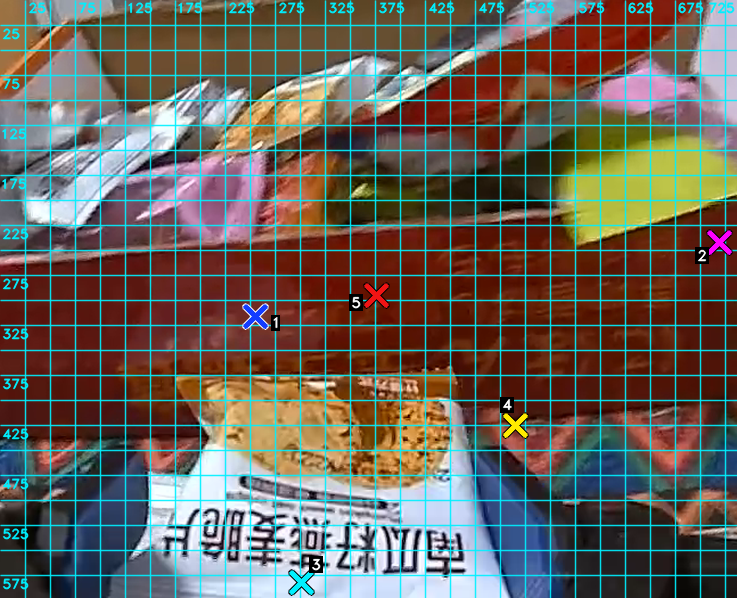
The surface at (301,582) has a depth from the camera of 0.117 meters.
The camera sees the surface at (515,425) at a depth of 0.231 meters.
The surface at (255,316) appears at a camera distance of 0.210 meters.
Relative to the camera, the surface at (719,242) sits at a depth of 0.189 meters.
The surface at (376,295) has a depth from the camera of 0.203 meters.
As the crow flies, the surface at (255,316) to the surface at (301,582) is 0.101 meters.
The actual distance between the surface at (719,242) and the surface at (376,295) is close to 0.083 meters.
